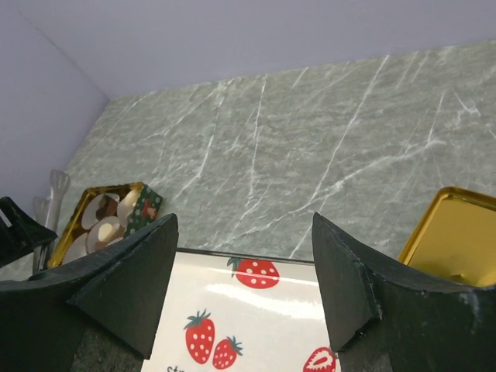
Operator: Should the gripper move to the right or to the left in order to line up with the strawberry tray at pixel (240, 313)?
Robot: left
Operator: To get the strawberry tray at pixel (240, 313) over to the gold tin at pixel (452, 244), would it have to go right or left in the image?
Robot: right
Operator: Ignoring horizontal offset, is the gold tin at pixel (452, 244) down or up from the strawberry tray at pixel (240, 313) in the frame?
Robot: up
